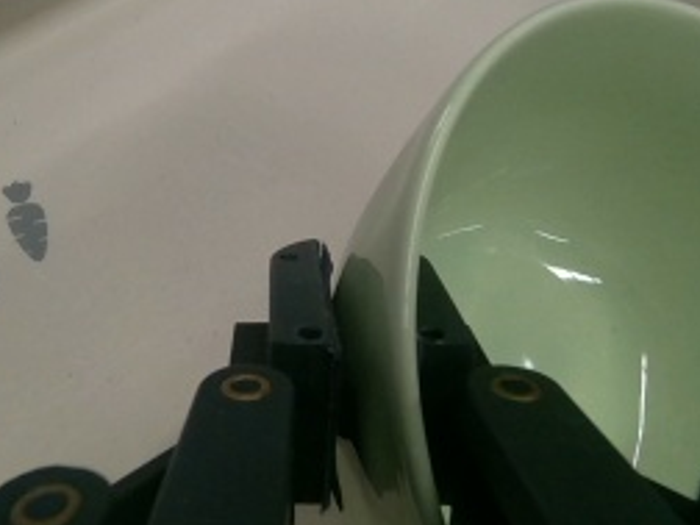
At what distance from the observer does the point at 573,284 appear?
15.0cm

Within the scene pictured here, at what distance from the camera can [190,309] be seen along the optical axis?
0.465ft

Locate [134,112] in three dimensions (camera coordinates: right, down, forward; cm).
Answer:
(-5.7, -3.9, 15.3)

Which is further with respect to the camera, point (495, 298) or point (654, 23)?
point (495, 298)

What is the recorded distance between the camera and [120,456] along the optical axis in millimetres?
126

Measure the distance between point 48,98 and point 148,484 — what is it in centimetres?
11.6

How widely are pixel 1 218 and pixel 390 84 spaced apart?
0.117m

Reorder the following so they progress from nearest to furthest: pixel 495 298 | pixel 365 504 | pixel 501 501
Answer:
pixel 501 501 < pixel 365 504 < pixel 495 298

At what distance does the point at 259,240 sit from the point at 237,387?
0.284ft

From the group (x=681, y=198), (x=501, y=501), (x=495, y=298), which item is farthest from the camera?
(x=495, y=298)

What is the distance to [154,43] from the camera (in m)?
0.162

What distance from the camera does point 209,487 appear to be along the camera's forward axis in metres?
0.055

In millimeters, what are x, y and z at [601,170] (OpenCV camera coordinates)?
(50, -19, 128)

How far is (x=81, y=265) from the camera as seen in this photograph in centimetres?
13.5

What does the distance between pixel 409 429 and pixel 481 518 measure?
0.46 inches

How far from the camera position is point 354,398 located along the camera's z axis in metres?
0.083

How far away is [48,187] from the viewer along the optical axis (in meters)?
0.138

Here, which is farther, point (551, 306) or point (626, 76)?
point (551, 306)

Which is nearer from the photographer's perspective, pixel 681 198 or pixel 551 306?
pixel 681 198

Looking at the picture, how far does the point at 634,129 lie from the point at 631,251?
0.122 ft

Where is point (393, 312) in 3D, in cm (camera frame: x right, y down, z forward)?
(0.5, 0.6, 7.3)

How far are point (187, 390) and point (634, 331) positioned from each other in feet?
0.349

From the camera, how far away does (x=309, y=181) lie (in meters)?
0.166
